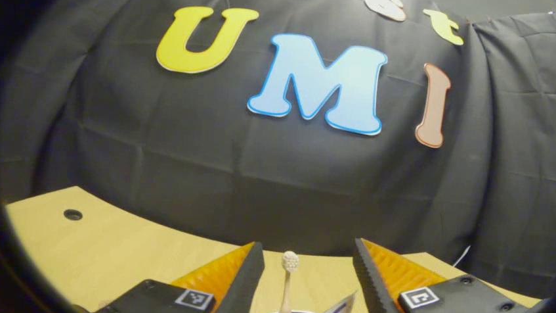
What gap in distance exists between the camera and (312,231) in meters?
0.61

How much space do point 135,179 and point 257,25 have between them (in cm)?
75.2

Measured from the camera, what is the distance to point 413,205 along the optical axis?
60.9 centimetres

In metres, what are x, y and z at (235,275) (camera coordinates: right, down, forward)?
(-0.025, 0.070, 0.093)

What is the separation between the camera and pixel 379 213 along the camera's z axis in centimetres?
61.3

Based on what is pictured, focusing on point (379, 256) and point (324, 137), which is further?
point (324, 137)

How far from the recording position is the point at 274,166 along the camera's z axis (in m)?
0.61

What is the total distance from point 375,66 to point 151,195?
91.4 centimetres

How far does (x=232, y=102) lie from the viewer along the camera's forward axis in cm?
63.3

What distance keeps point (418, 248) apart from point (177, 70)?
1.16m

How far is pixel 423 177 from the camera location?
2.003 ft

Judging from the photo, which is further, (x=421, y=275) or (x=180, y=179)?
(x=180, y=179)

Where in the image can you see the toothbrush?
(286, 300)

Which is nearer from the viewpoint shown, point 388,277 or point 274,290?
point 388,277

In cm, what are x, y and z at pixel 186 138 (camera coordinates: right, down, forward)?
(-28.9, -6.1, 61.2)

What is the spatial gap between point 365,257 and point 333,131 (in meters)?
0.55

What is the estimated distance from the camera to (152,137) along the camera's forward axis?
0.60 m

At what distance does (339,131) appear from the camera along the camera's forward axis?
621mm
